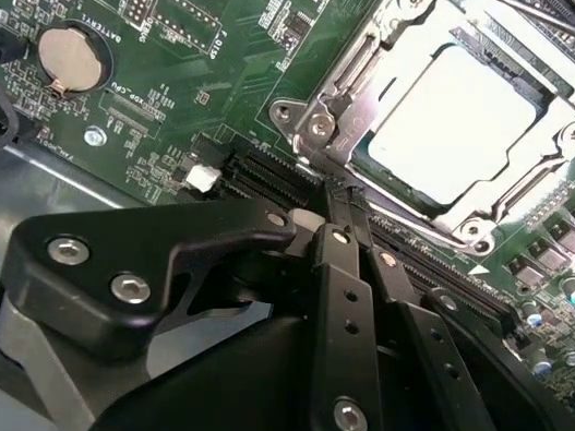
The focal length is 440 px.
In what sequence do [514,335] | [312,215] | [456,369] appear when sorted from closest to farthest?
[456,369] < [312,215] < [514,335]

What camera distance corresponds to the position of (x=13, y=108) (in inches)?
6.24

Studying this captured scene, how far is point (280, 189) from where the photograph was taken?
162 mm

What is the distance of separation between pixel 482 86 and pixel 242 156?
0.081 meters

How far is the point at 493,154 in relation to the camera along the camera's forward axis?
14.2 cm

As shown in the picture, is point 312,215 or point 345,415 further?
point 312,215

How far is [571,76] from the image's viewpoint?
0.430 feet

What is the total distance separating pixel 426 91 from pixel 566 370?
0.162m

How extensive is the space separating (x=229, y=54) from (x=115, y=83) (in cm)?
4.1

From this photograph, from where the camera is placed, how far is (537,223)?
0.161 metres

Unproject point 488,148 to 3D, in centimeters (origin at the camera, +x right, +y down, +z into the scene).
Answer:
(6.7, -2.2, 14.1)

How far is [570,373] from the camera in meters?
0.201

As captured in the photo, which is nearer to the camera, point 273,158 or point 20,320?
point 20,320

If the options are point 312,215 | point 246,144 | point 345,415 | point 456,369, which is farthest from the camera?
point 246,144

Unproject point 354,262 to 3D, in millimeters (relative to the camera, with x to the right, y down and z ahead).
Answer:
(17, 12, 111)

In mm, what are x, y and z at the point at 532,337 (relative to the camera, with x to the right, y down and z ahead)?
(113, 56, 191)

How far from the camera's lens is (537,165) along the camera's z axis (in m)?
0.145

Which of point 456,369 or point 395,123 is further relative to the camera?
point 395,123

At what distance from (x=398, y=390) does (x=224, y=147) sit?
93mm

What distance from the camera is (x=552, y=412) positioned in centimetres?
8.5

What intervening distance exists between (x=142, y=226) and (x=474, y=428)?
70mm

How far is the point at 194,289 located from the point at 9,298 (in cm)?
3.5

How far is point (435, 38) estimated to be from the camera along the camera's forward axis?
12.6 cm
